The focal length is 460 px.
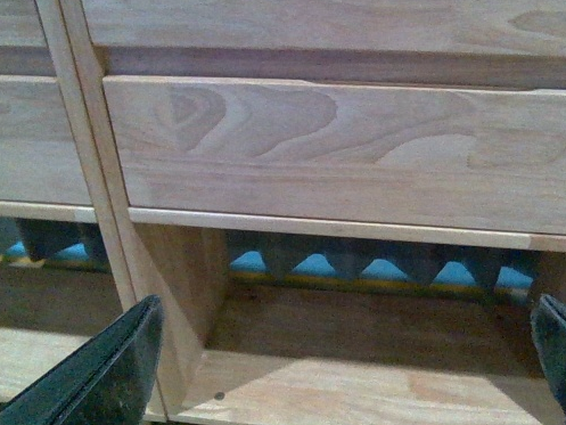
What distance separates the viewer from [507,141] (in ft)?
1.226

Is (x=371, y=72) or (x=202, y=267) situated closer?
(x=371, y=72)

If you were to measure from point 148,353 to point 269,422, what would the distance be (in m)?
0.653

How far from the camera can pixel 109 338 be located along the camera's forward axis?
0.085m

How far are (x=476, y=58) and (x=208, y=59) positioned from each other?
219 mm

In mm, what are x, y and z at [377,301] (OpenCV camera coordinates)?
(196, 183, 929)

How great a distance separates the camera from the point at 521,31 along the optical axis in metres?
0.323

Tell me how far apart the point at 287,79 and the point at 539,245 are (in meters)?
0.288

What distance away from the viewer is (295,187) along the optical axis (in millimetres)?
433

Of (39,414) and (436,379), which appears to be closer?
(39,414)

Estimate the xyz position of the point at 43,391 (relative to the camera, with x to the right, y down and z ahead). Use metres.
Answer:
(-0.037, 0.028, 0.072)

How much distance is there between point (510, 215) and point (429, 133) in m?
0.118

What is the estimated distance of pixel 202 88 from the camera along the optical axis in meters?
0.393

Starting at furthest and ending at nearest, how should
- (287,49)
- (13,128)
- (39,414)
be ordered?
(13,128) > (287,49) > (39,414)

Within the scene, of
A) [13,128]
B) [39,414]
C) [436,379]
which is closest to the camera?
[39,414]

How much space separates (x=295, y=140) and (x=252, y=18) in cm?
10.7

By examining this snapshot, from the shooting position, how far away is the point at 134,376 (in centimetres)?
8.9

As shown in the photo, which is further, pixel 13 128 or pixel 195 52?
pixel 13 128

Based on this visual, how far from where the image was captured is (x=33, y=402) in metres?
0.070

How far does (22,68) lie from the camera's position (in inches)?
16.58

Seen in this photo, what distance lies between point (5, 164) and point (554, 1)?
51.6 cm

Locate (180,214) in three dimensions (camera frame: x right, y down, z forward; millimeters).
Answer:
(-106, 2, 477)

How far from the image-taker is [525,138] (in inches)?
14.54
